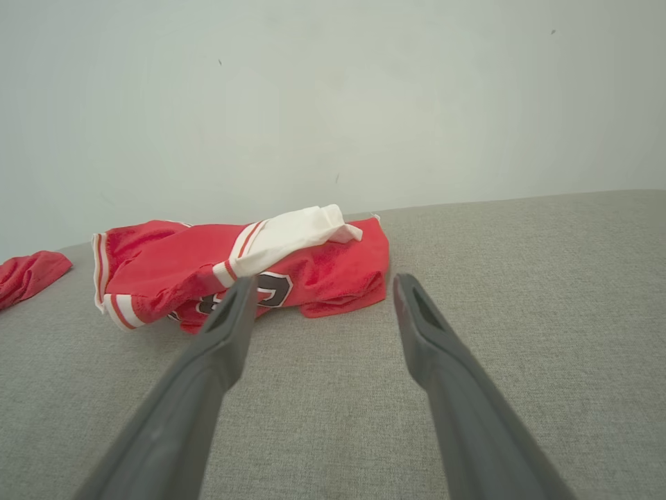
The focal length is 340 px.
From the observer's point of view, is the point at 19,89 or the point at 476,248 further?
the point at 19,89

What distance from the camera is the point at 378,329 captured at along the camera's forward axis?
0.824 feet

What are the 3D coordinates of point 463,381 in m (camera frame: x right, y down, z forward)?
(0.028, 0.028, 0.070)

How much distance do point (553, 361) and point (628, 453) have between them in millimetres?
60

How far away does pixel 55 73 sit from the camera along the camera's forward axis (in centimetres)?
71.6

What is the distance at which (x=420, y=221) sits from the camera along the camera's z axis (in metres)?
0.42

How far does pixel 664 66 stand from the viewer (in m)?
0.50

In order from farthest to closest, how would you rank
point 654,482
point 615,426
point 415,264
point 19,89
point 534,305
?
point 19,89, point 415,264, point 534,305, point 615,426, point 654,482

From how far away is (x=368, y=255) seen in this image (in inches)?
10.87

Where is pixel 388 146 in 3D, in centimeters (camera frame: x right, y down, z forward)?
(10.4, -19.1, 64.2)

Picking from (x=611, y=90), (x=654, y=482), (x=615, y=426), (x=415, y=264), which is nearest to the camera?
(x=654, y=482)

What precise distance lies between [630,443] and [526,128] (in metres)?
0.55

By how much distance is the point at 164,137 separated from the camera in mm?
726

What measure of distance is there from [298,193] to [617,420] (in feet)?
2.07

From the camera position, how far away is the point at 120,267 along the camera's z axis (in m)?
0.29

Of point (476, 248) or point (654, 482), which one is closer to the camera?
point (654, 482)

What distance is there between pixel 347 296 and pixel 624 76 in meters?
0.59

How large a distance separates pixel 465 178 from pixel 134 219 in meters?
0.75

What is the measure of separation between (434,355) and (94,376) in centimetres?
29.7

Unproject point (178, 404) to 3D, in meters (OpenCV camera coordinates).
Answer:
(-0.031, 0.031, 0.065)

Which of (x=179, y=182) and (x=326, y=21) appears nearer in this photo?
(x=326, y=21)

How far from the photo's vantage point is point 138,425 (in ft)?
0.20

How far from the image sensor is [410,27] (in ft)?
1.83
